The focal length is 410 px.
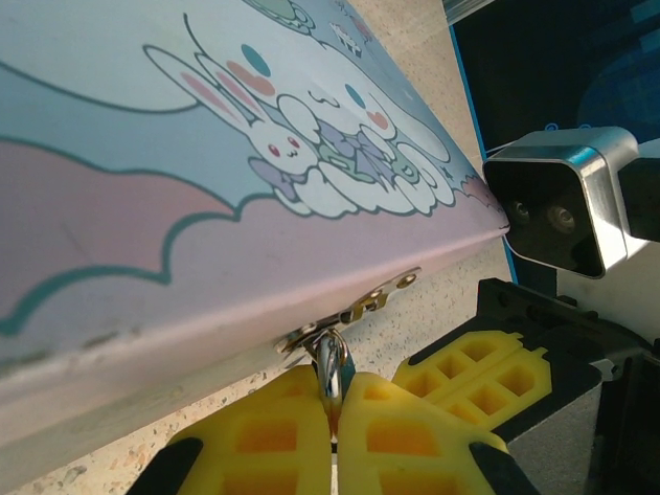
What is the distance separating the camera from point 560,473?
0.373 ft

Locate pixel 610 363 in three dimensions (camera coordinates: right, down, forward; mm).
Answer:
(83, 34, 119)

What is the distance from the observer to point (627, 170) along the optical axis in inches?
4.39

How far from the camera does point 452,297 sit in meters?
0.38

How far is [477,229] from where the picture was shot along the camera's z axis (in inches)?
4.58

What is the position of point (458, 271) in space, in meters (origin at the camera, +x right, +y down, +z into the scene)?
(0.129, 0.024, 0.410)

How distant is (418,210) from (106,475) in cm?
12.5

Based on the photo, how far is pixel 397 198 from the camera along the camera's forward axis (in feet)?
0.31

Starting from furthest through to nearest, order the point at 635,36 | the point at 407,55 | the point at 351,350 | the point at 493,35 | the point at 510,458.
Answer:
1. the point at 493,35
2. the point at 635,36
3. the point at 407,55
4. the point at 351,350
5. the point at 510,458

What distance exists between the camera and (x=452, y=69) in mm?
580

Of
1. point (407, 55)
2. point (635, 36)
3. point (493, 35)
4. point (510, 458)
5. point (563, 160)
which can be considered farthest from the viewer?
point (493, 35)

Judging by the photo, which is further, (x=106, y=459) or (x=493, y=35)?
(x=493, y=35)

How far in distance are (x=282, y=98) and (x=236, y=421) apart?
6.4cm

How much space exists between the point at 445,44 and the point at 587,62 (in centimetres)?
20.2

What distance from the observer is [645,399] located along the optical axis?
0.411 feet

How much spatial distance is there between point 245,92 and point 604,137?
0.10m

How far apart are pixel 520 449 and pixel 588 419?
2.4 centimetres

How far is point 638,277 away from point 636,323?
17mm

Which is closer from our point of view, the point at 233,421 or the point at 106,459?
the point at 233,421

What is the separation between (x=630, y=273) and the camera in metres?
0.13

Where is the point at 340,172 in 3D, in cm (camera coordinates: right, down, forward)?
(0.2, -1.6, 8.6)

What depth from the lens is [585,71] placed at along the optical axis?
1.883ft
